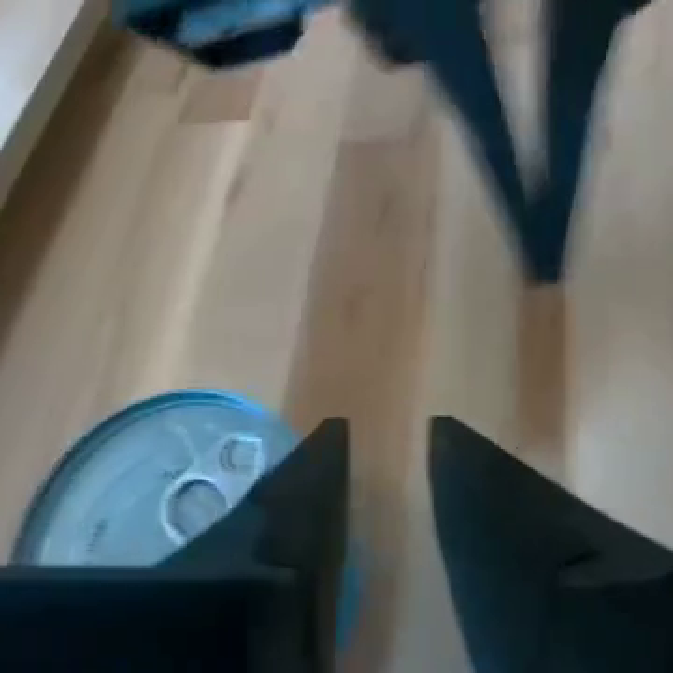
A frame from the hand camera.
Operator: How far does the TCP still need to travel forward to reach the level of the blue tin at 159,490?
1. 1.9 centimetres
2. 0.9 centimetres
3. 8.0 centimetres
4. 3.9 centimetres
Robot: 4.
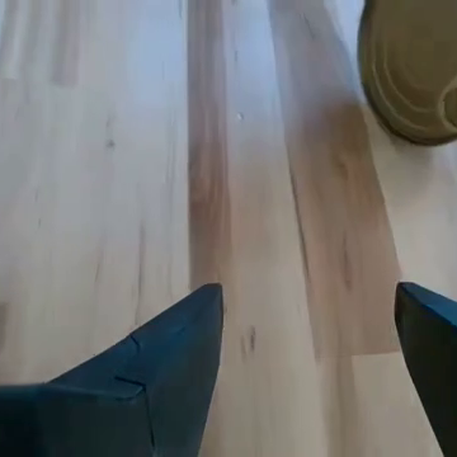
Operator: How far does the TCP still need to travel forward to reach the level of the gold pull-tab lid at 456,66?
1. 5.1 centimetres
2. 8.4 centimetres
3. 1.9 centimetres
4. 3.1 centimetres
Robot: 2.
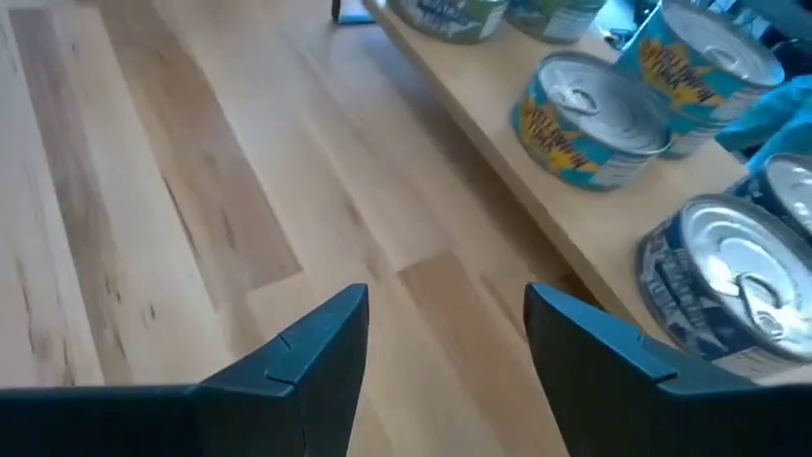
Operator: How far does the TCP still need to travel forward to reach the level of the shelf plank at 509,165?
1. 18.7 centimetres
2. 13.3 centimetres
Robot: 2.
